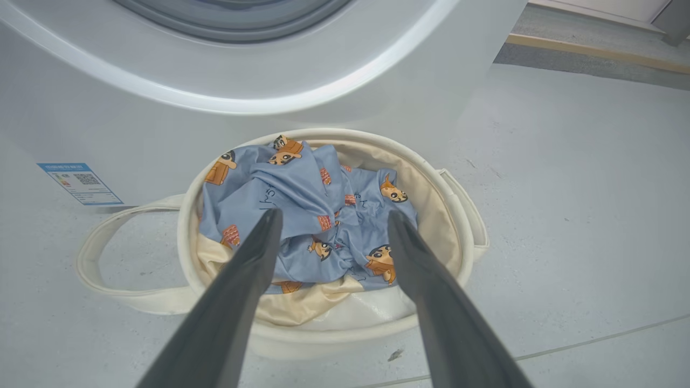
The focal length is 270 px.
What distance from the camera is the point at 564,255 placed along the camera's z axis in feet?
1.876

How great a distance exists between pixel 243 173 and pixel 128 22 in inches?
7.17

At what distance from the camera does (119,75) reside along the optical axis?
0.281 m

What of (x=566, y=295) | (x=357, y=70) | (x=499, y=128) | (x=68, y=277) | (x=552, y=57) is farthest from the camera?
(x=552, y=57)

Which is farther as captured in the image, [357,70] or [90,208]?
[90,208]

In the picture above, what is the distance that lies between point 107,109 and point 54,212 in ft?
1.134

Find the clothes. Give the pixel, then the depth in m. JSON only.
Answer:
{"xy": [302, 209], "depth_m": 0.282}

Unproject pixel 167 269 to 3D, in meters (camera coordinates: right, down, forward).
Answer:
(-0.293, 0.138, 0.440)

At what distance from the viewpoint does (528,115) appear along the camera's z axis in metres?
0.889

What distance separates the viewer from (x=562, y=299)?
20.06 inches

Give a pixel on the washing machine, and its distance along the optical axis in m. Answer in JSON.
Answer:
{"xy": [161, 102], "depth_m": 0.305}

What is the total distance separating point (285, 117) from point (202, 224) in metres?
0.166

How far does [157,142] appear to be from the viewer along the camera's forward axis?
35.5cm

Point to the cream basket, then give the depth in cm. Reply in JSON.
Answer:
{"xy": [453, 216], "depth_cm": 31.6}

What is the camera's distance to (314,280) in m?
0.288

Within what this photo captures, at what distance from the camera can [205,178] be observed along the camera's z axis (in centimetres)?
28.7

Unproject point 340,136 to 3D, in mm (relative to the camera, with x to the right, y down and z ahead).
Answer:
(-3, -71, 377)

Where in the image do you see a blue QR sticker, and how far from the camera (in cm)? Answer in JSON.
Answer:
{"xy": [81, 182], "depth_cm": 40.1}

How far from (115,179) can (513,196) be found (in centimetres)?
82.2

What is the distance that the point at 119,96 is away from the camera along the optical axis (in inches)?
11.43

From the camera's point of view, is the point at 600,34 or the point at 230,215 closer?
the point at 230,215
